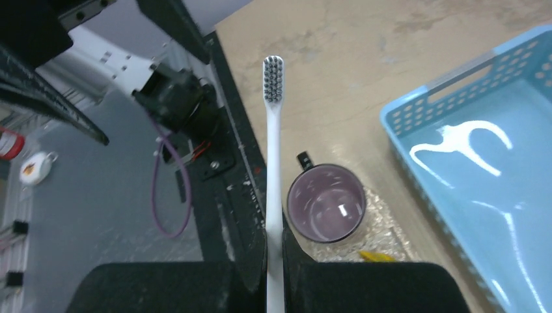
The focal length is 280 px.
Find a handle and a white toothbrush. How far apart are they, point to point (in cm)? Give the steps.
Handle: at (483, 60), depth ≈ 31.2 cm
White toothbrush: at (273, 64), depth ≈ 12.6 cm
Difference in the image plane ≈ 24.1 cm
Depth difference = 31.2 - 12.6 = 18.6 cm
Total distance = sqrt(difference in the image plane^2 + depth difference^2) = sqrt(24.1^2 + 18.6^2) = 30.4 cm
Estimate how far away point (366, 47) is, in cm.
47.6
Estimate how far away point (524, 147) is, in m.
0.339
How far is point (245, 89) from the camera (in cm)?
54.0
